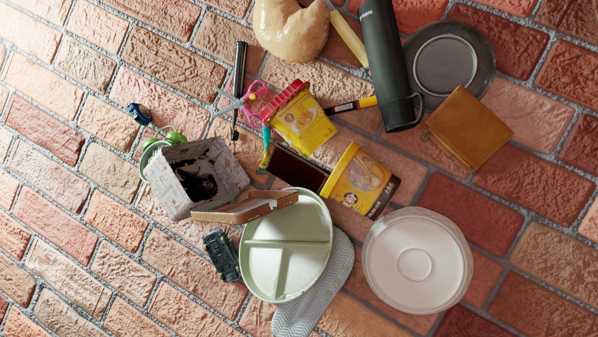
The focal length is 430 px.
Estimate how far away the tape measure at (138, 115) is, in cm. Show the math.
Edges: (129, 103), (151, 121)
True size across the line of sight: about 6.5 cm
Apparent size = sqrt((151 - 129)^2 + (121 - 103)^2) = 28 px
Depth = focal length * true size / apparent size = 430 * 6.5 / 28 = 99.8 cm
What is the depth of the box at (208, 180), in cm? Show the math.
Edges: (168, 215), (297, 193)
True size across the line of sight: about 25.6 cm
Apparent size = sqrt((297 - 168)^2 + (215 - 193)^2) = 131 px
Depth = focal length * true size / apparent size = 430 * 25.6 / 131 = 84.0 cm
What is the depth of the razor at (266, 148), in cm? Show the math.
Edges: (262, 122), (261, 174)
True size across the line of sight: about 10.8 cm
Apparent size = sqrt((262 - 261)^2 + (174 - 122)^2) = 52 px
Depth = focal length * true size / apparent size = 430 * 10.8 / 52 = 89.3 cm
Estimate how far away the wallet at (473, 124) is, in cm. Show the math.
Edges: (438, 105), (492, 156)
True size across the line of sight: about 13.2 cm
Apparent size = sqrt((492 - 438)^2 + (156 - 105)^2) = 74 px
Depth = focal length * true size / apparent size = 430 * 13.2 / 74 = 76.7 cm
